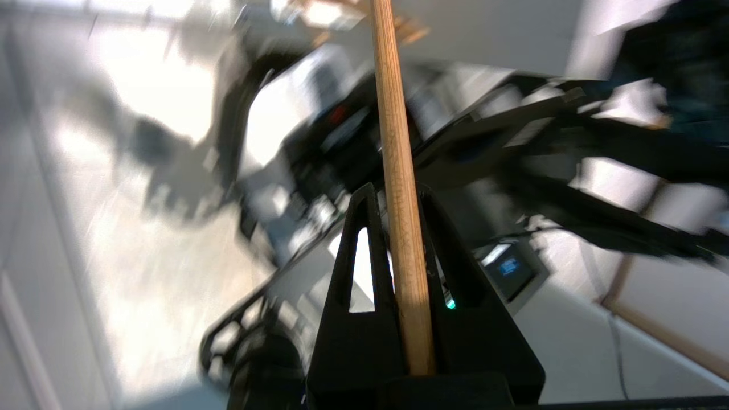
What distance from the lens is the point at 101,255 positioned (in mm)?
828

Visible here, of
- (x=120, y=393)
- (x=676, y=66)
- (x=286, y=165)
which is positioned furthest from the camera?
(x=120, y=393)

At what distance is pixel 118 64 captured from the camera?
0.742 meters

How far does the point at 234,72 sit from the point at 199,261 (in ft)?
1.549

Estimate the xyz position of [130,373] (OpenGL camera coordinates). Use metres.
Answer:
(-0.609, -0.420, -0.955)

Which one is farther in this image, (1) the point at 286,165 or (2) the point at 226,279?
(2) the point at 226,279

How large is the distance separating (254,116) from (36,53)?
1.391 feet

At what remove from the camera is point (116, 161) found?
800 mm

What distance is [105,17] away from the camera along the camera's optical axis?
0.707m

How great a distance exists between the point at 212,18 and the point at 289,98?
0.974ft

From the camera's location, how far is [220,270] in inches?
38.27

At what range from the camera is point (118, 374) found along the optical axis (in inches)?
37.16

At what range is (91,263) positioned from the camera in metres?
0.825

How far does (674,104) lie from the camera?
0.488 m

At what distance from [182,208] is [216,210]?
7.6cm

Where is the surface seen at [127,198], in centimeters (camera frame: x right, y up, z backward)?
(-52.7, 3.1, -81.6)

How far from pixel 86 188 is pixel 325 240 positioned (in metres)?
0.614

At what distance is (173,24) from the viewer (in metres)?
0.760

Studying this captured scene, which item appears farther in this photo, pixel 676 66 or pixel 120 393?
pixel 120 393

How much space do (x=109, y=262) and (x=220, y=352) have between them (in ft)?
1.788

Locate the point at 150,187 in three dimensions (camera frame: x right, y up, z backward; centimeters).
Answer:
(-48.3, 5.7, -82.9)

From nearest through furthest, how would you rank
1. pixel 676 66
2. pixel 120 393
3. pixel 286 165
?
pixel 676 66 → pixel 286 165 → pixel 120 393

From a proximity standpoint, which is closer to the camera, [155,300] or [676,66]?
[676,66]
